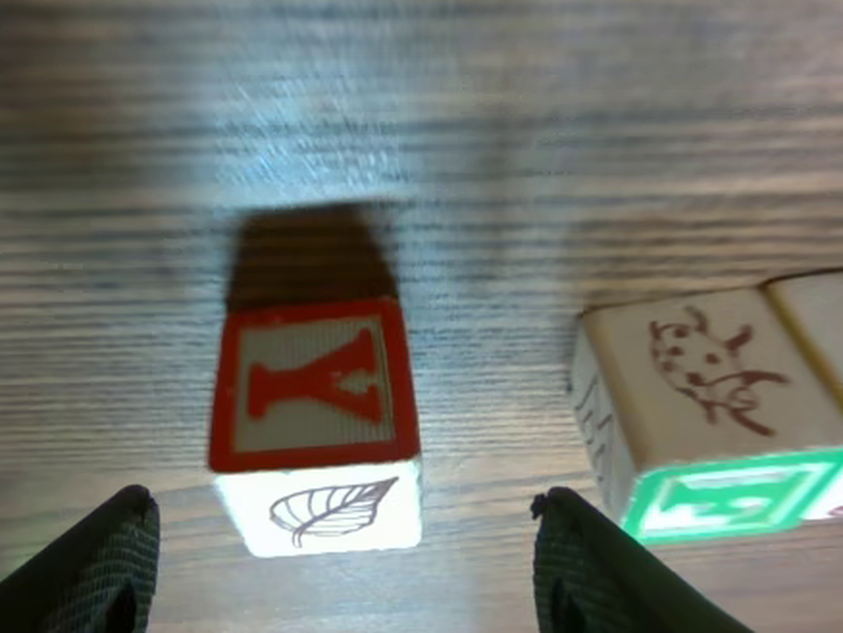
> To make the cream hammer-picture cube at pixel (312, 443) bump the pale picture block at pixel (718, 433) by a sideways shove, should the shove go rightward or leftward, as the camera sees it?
Rightward
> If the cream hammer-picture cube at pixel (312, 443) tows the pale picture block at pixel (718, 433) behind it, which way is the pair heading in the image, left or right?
Left
